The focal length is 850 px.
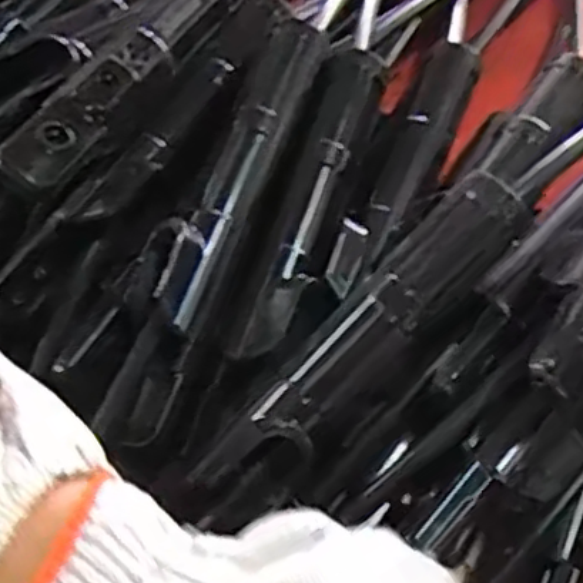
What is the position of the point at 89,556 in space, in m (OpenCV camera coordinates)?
(-0.051, 0.067, 0.211)

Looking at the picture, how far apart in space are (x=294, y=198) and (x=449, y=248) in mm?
78

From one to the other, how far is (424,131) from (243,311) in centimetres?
12.8

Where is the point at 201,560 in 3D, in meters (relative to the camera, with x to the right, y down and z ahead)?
(-0.024, 0.072, 0.223)

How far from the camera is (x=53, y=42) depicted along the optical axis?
1.274 feet

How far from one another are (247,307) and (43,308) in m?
0.08

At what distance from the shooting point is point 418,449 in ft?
0.95

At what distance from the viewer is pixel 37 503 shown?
0.21m

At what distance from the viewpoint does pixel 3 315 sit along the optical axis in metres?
0.34

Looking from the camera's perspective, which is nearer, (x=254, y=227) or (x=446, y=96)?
(x=254, y=227)

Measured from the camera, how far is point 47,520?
213mm

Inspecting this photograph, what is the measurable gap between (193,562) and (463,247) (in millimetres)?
150

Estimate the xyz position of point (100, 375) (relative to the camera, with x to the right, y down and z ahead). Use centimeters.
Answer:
(-7.3, 3.3, 32.7)

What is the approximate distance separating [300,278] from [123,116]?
0.10m

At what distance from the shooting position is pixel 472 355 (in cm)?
30.2

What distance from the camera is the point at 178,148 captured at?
0.36 meters

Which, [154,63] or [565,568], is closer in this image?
[565,568]

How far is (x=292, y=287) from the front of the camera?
33.6 centimetres

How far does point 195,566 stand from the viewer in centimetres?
22.2

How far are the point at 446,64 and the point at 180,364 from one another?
0.648 ft
